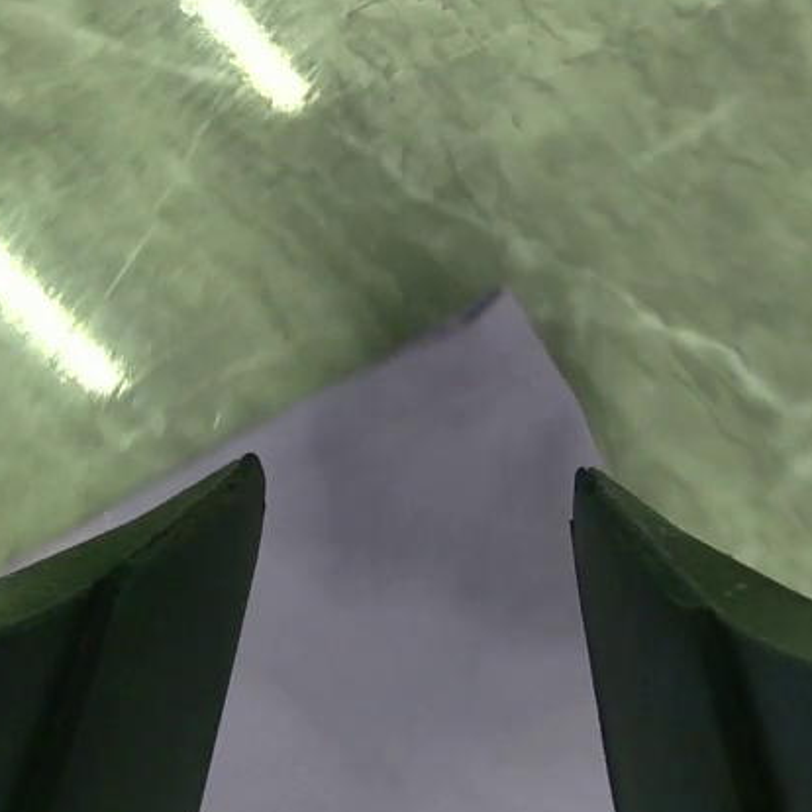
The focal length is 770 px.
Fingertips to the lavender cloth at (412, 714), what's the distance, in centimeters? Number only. 9.3
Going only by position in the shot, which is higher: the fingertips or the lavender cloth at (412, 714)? the fingertips
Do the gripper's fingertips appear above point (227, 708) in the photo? yes
